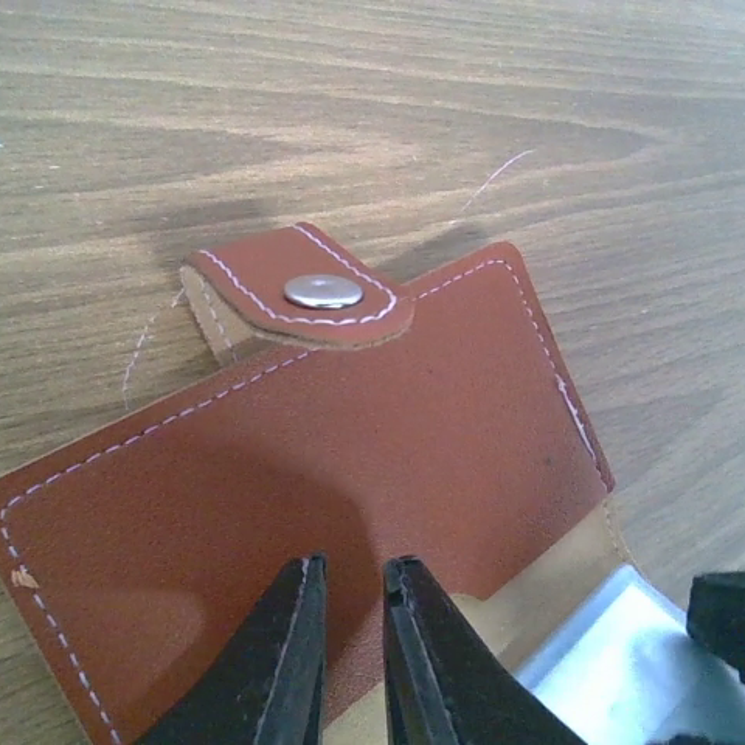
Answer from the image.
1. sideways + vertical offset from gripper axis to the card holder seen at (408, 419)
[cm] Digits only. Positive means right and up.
(+1.0, +1.9)
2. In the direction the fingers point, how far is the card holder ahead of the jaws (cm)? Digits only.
2.3
